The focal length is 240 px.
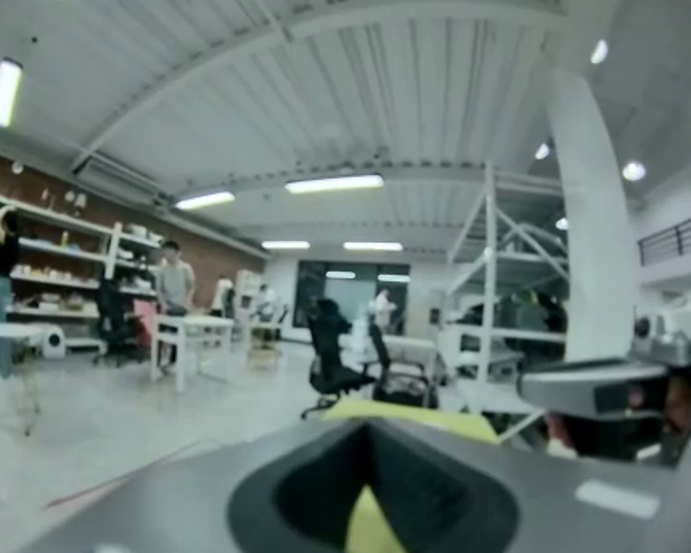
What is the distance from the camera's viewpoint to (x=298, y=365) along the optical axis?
13.563ft

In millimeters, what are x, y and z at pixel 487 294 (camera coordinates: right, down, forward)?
(730, 86, 1116)

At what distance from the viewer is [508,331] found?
1.047m

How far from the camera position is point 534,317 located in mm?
1107

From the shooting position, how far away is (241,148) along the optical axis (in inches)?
109.76

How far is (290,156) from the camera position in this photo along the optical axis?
2947mm

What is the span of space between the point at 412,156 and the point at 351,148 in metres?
0.716

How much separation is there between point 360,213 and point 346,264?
5.489 feet

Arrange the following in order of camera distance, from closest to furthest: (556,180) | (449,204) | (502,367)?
(556,180) < (502,367) < (449,204)

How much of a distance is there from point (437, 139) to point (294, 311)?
196.44 inches

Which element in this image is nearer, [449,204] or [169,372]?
[169,372]

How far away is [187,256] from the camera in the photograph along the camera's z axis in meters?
4.656

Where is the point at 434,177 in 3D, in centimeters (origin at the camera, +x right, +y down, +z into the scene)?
(103.8, -119.2, 266.8)

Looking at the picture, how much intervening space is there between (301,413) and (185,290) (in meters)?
2.008

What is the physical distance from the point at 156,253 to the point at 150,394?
2966mm

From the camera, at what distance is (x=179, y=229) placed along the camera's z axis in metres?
4.507

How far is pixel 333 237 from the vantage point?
17.133ft

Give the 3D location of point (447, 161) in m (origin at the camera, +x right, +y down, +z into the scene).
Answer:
(1.183, -1.386, 2.598)

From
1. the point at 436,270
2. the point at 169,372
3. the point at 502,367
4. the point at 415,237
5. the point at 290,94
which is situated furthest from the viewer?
the point at 436,270

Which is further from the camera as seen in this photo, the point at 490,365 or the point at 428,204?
the point at 428,204

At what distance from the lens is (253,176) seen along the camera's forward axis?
136.13 inches

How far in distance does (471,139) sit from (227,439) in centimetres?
349.4

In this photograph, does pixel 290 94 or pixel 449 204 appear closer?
pixel 290 94
